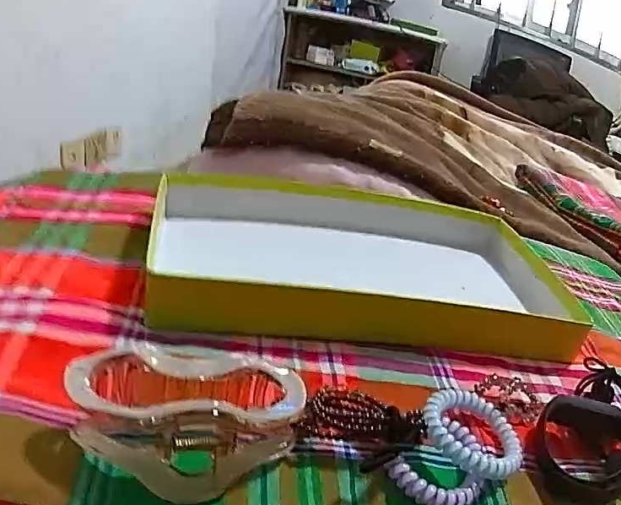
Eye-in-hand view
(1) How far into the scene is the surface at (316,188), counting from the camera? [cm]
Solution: 40.0 cm.
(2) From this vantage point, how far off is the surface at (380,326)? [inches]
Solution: 10.9 in.
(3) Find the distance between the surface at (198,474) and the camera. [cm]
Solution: 17.1 cm.
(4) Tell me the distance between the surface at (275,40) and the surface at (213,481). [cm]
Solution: 238.7 cm.
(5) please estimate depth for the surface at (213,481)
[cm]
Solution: 17.2 cm.
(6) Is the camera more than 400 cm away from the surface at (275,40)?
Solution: No.
